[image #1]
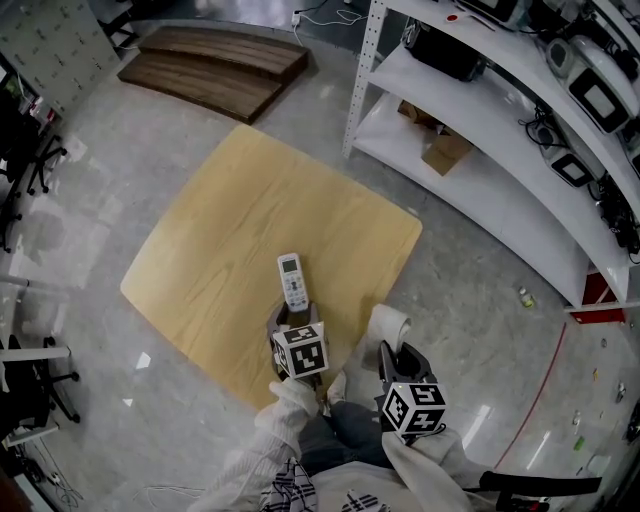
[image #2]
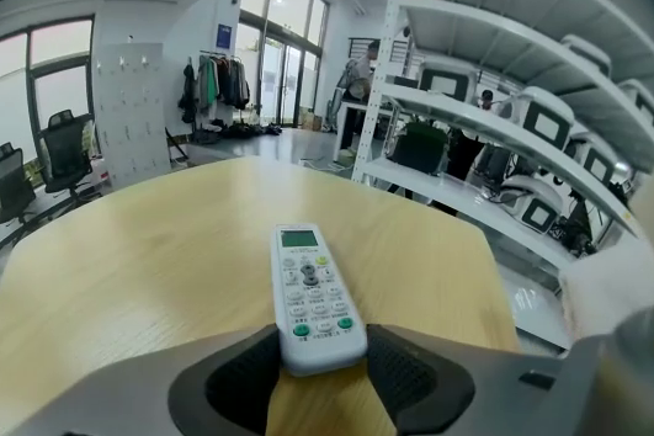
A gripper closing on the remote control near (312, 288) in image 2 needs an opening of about 4 centimetres.
